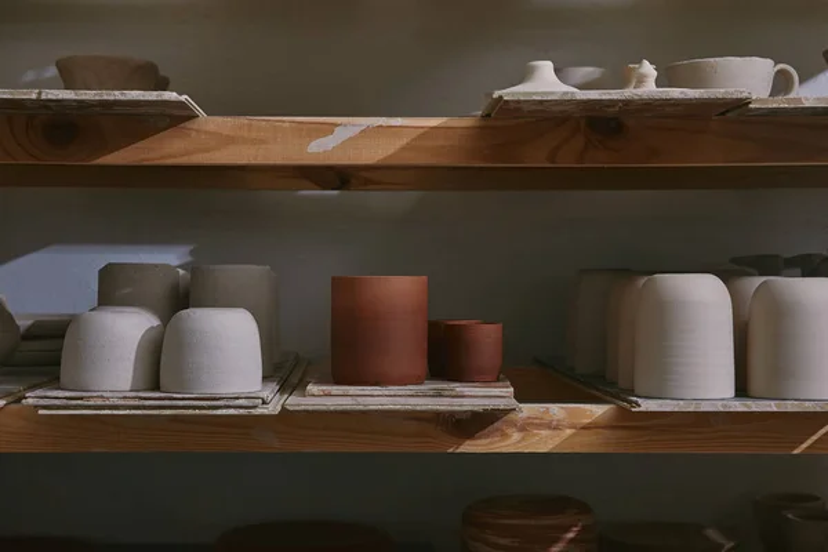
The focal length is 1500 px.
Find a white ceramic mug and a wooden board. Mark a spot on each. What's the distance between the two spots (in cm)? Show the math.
White ceramic mug: at (732, 75), depth ≈ 152.9 cm
Wooden board: at (162, 398), depth ≈ 142.9 cm
Offset across the image ≈ 64.9 cm
Depth offset = 152.9 - 142.9 = 10.0 cm
Distance = √(offset across the image² + depth offset²) = √(64.9² + 10.0²) = 65.7 cm
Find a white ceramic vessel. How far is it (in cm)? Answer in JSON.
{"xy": [683, 338], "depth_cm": 147.3}
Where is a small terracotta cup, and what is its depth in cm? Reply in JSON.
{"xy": [439, 344], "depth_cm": 160.2}
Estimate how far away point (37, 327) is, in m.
1.708
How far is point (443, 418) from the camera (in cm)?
144.1
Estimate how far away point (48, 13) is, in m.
1.890
